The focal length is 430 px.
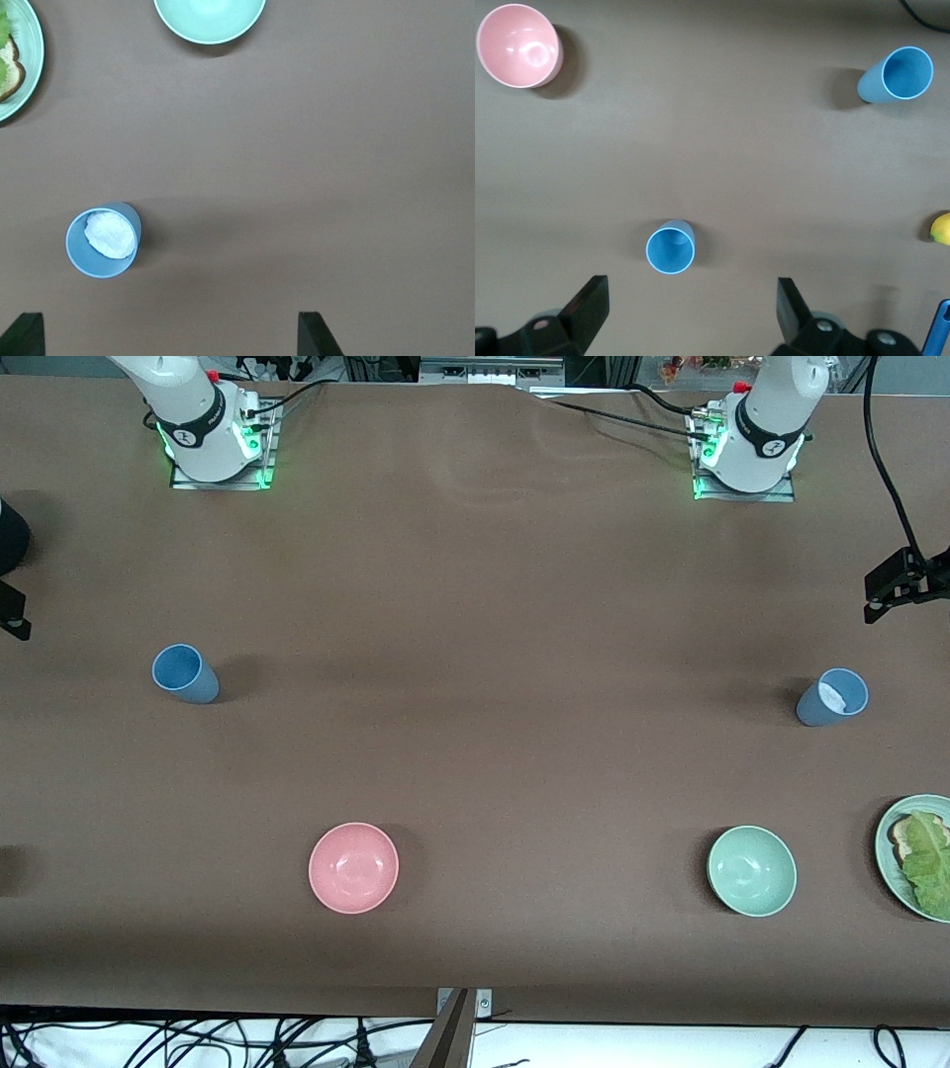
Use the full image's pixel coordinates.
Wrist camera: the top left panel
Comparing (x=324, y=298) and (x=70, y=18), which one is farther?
(x=324, y=298)

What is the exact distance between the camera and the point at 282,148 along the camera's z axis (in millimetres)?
574

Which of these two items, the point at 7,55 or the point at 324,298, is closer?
the point at 7,55

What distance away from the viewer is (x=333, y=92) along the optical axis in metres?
0.571

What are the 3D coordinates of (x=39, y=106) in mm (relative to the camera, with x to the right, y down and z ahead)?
(-259, -93, 538)

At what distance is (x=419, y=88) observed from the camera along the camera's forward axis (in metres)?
0.580

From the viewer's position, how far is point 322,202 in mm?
587

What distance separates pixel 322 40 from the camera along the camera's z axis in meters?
0.561

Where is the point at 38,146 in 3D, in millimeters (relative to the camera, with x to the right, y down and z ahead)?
(-262, -41, 544)

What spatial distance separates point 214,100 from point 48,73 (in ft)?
0.720

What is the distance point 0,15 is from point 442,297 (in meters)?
0.687

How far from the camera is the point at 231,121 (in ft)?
1.848

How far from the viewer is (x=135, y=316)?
58.4 centimetres

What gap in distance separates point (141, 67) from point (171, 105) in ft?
0.204

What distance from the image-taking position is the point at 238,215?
22.81 inches

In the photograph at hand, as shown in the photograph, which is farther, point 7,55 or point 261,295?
point 261,295

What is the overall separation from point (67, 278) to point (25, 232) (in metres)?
0.085

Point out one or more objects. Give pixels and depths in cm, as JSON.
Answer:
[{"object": "greyer cup", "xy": [101, 247], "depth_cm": 52.1}]
